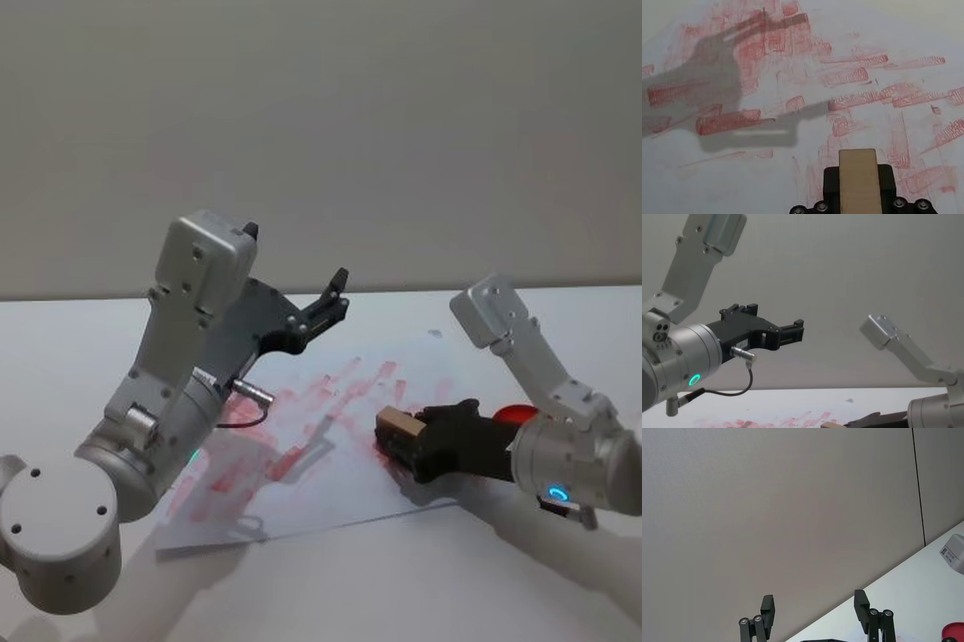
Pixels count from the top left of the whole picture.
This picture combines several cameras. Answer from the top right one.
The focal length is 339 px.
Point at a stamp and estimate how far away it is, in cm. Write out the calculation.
Location: (858, 204)
Edges: (840, 197), (880, 195)
Size in pixels = sqrt((880 - 840)**2 + (197 - 195)**2) = 40 px
True size ~ 1.7 cm
Depth = focal length * true size / size in pixels = 339 * 1.7 / 40 = 14.4 cm
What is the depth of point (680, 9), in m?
0.281
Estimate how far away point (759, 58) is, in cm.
24.3
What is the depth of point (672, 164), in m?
0.201
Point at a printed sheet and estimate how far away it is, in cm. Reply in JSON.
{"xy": [876, 74], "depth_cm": 23.0}
